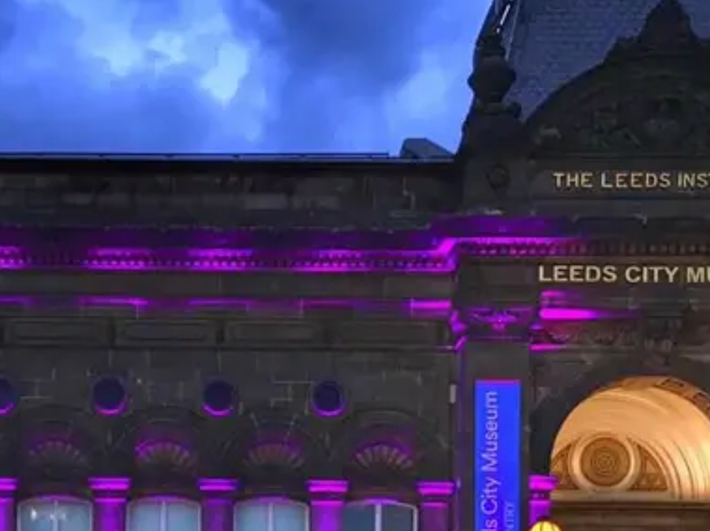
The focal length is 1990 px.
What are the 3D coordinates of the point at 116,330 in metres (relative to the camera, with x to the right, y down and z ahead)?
(-4.60, 1.24, 38.36)

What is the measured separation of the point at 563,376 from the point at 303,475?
5.31 metres

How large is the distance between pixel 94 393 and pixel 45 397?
0.94 meters

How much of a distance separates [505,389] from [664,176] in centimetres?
510

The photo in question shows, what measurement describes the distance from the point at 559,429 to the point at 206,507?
6.90 m

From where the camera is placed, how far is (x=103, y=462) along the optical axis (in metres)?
37.9

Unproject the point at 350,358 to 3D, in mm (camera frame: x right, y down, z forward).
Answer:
(-90, 1786, 38489)

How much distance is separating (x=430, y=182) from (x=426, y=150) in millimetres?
7755

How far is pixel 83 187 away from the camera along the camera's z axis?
3880 centimetres

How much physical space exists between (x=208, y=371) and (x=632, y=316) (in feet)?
26.7

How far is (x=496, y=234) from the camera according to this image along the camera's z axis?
1472 inches

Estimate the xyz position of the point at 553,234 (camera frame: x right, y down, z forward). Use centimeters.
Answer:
(371, -57, 3744)

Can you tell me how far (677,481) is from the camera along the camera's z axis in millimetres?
41581

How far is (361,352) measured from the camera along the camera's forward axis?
38.5 metres

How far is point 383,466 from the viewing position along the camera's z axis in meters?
38.4

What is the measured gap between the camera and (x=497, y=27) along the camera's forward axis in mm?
46070

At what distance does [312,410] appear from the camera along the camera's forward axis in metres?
38.3

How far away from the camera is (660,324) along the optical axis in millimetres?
37809
